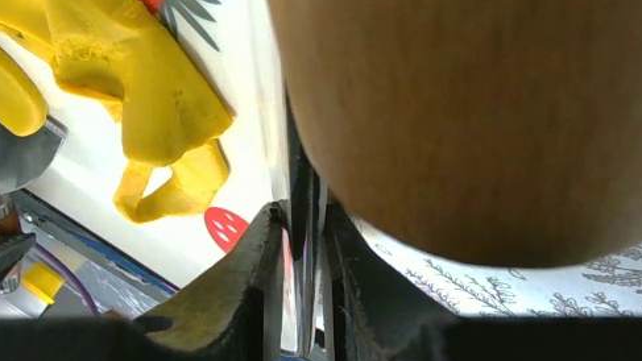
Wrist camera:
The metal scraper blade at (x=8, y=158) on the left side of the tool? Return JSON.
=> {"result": true}
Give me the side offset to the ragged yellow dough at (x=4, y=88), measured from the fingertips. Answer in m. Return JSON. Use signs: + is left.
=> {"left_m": 0.099}
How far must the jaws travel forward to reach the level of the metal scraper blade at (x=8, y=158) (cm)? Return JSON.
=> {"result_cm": 6.1}
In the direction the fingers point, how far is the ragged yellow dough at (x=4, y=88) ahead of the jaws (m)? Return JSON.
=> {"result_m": 0.051}
